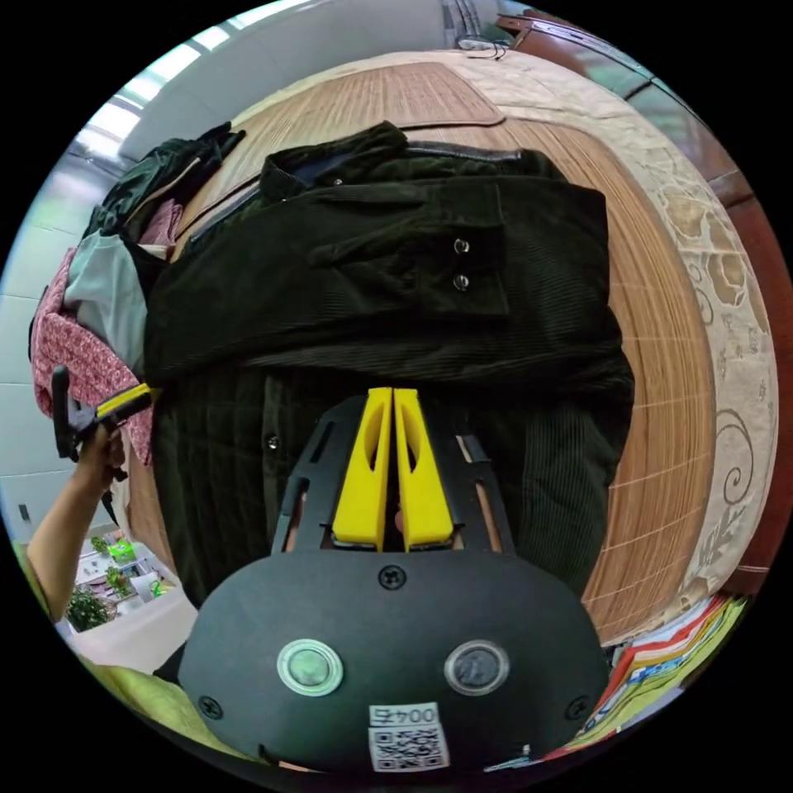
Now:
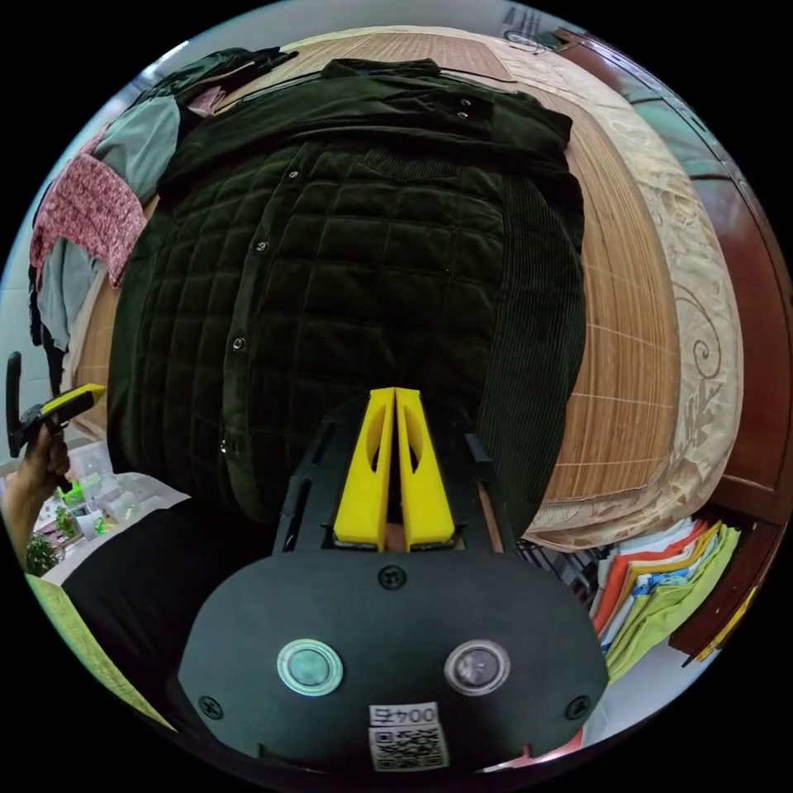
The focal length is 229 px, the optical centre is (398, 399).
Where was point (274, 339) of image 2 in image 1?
hidden
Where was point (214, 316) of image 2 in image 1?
hidden
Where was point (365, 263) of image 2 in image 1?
hidden
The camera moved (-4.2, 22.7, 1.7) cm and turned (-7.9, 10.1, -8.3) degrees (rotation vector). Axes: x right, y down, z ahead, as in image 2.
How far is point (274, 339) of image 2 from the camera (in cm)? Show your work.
Same point in image 1: hidden, so can't triangulate
Depth by eye ≈ 17.4 cm
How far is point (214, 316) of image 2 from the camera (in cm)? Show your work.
Same point in image 1: hidden, so can't triangulate
Depth by eye ≈ 17.6 cm
